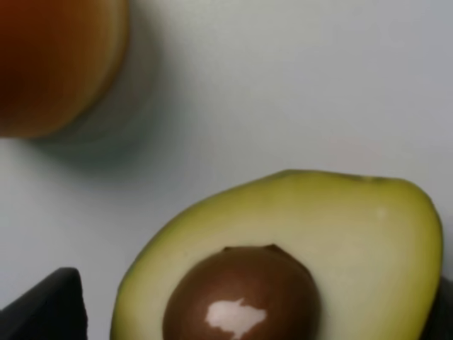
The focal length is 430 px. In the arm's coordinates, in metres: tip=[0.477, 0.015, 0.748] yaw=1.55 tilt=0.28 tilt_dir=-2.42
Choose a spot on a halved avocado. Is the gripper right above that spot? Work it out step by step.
Halved avocado: at (283, 255)
Where the gripper would land: (237, 278)
Offset right in the image ≈ 0.013 m
Offset up in the image ≈ 0.013 m
Image right, in the arm's axes = (cos(yaw), sin(yaw)) = (cos(1.55), sin(1.55)) = (0.021, 1.000)
Image up, in the arm's axes = (-sin(yaw), cos(yaw)) = (-1.000, 0.021)
Move = offset right × image right + offset up × image up = 0.013 × (0.021, 1.000) + 0.013 × (-1.000, 0.021) = (-0.013, 0.013) m
New position = tip + move = (0.477, 0.015) + (-0.013, 0.013) = (0.464, 0.028) m
Distance to move = √((-0.013)² + 0.013²) = 0.018 m
Lined up (within 0.02 m)? 0.018 < 0.02, so yes
